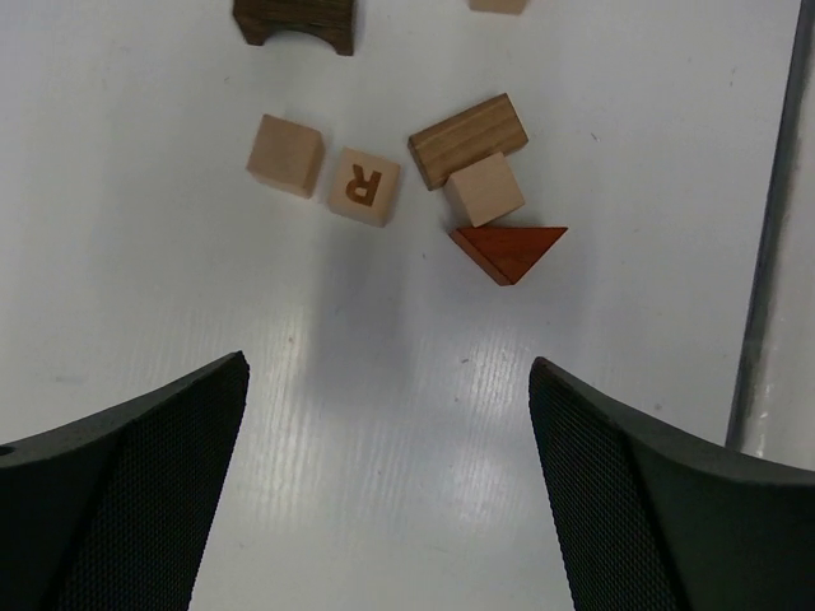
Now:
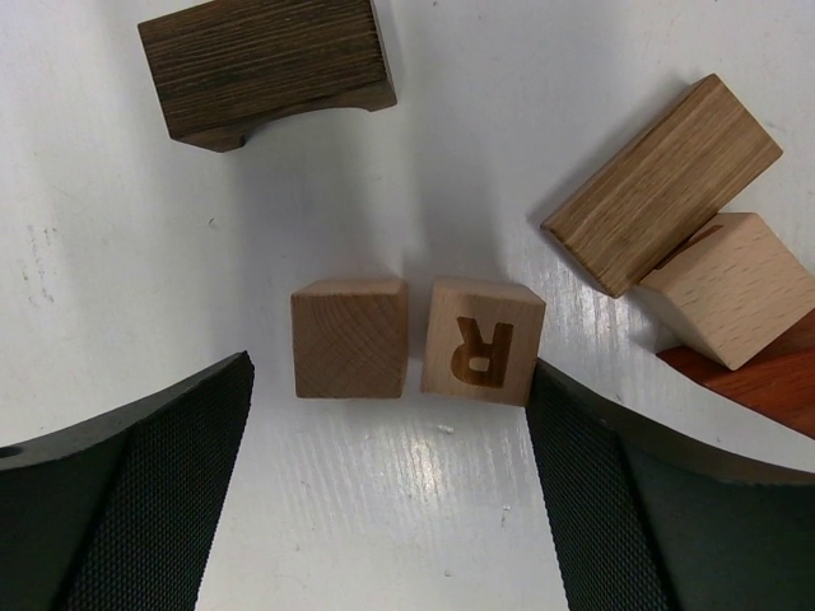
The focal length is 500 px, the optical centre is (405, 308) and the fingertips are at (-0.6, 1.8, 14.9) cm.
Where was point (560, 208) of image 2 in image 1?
[419, 133]
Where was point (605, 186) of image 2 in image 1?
[442, 126]
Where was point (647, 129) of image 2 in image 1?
[470, 107]
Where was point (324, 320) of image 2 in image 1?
[277, 130]
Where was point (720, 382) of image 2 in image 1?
[467, 231]
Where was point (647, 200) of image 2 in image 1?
[460, 140]
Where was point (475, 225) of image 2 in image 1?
[375, 131]
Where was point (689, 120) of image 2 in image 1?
[489, 109]
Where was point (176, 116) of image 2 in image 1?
[239, 5]
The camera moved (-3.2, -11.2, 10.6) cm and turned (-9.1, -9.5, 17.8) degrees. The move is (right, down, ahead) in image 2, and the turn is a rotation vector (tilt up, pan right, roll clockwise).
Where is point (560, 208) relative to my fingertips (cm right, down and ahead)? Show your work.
Match in image 1: (419, 133)
Lens distortion: small
Corrected for the turn = (419, 133) rotated by (9.1, 9.5, -17.8) degrees = (434, 28)
Disparity in y = 28 - 208 = -180 px
Pixels from centre = 28 - 308 = -280 px
Depth = (focal length * move down - pixels from centre * move ahead) / disparity = (500 * (-11.2) - (-280) * 10.6) / (-180) = (-5600 - (-2968)) / (-180) = -2632 / (-180) = 14.6 cm
Right of the camera = (x - centre x) * depth / focal length = (560 - 405) * 14.6 / 500 = 4.5 cm
Down from the camera = (y - centre y) * depth / focal length = (208 - 308) * 14.6 / 500 = -2.9 cm
From the fingertips = (right, down, depth) - fingertips = (4.5, -2.9, 14.6) - (-0.6, 1.8, 14.9) = (5.1, -4.7, -0.3) cm
Between the fingers? no
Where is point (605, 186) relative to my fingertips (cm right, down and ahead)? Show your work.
Match in image 1: (442, 126)
Lens distortion: small
Corrected for the turn = (442, 126) rotated by (9.1, 9.5, -17.8) degrees = (455, 10)
Disparity in y = 10 - 186 = -176 px
Pixels from centre = 10 - 308 = -298 px
Depth = (focal length * move down - pixels from centre * move ahead) / disparity = (500 * (-11.2) - (-298) * 10.6) / (-176) = (-5600 - (-3158.8)) / (-176) = -2441.2 / (-176) = 13.9 cm
Right of the camera = (x - centre x) * depth / focal length = (605 - 405) * 13.9 / 500 = 5.6 cm
Down from the camera = (y - centre y) * depth / focal length = (186 - 308) * 13.9 / 500 = -3.4 cm
From the fingertips = (right, down, depth) - fingertips = (5.6, -3.4, 13.9) - (-0.6, 1.8, 14.9) = (6.2, -5.2, -1.0) cm
Between the fingers? no
